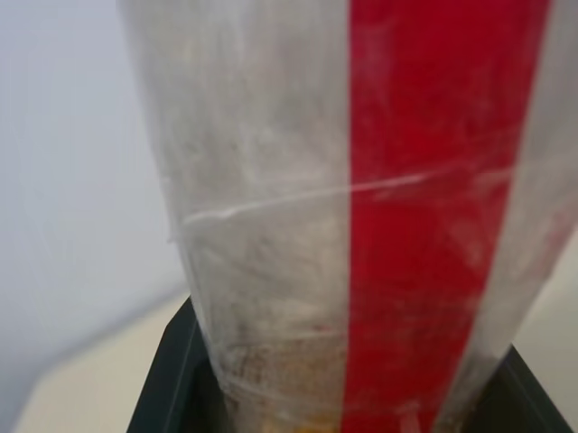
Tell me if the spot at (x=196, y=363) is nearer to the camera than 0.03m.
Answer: No.
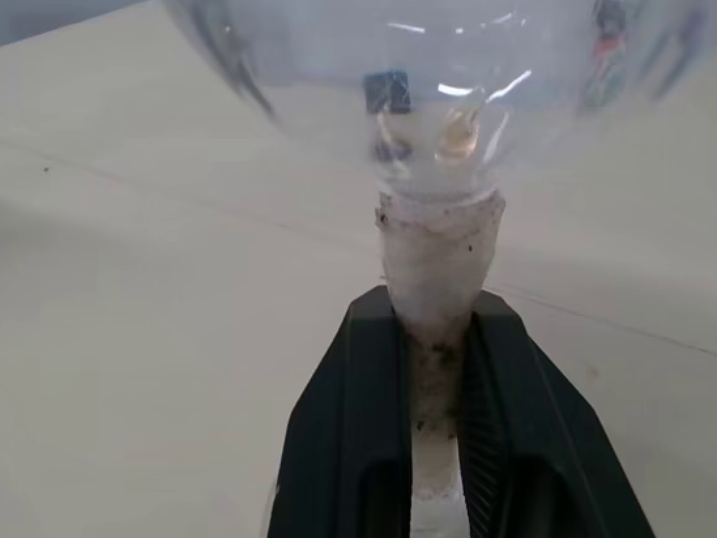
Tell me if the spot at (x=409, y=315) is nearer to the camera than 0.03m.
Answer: No.
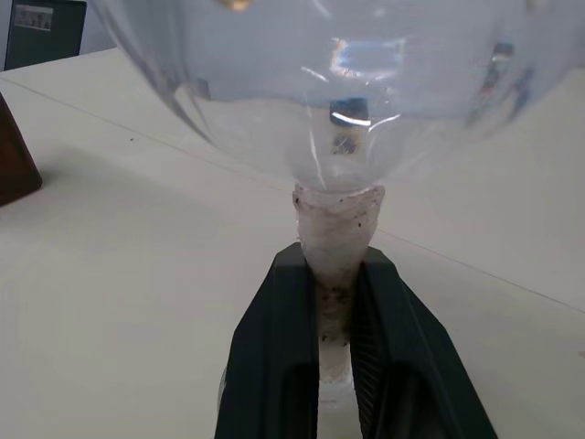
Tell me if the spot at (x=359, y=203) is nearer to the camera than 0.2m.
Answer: Yes.
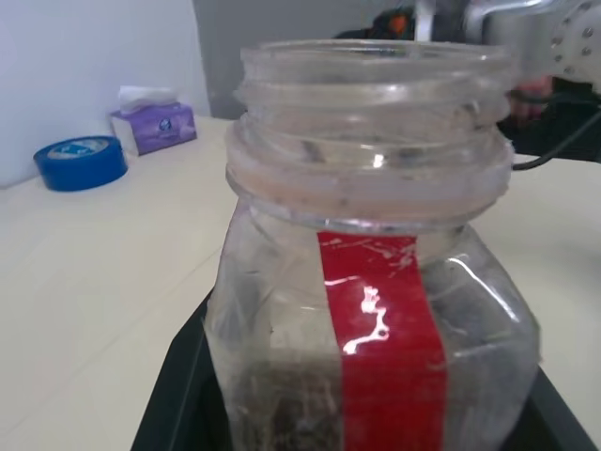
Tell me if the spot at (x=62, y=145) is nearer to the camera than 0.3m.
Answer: No.
